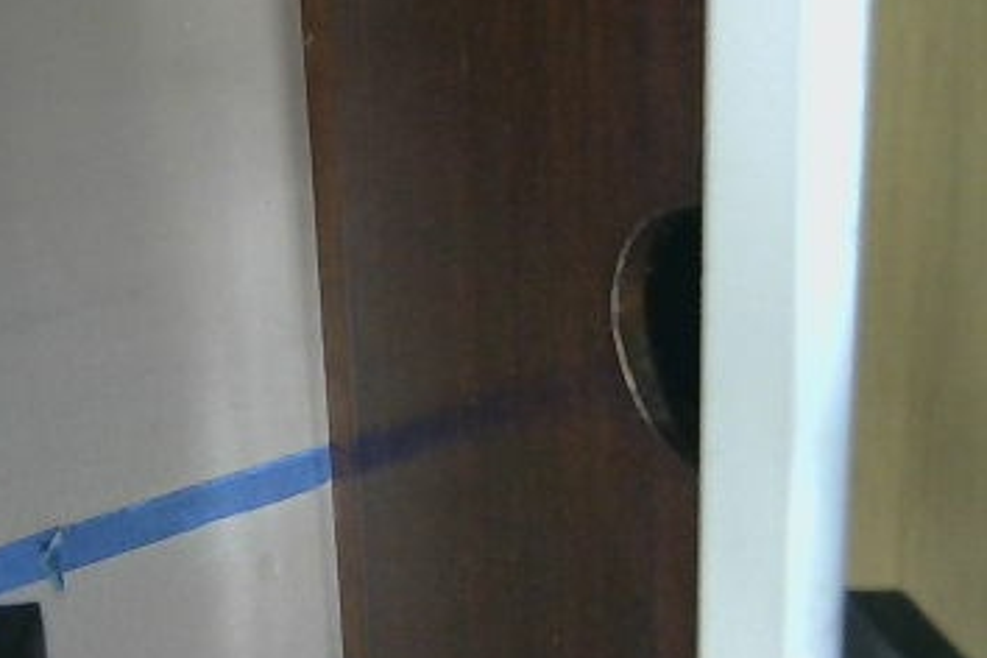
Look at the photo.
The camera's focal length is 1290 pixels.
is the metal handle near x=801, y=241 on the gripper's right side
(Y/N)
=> Y.
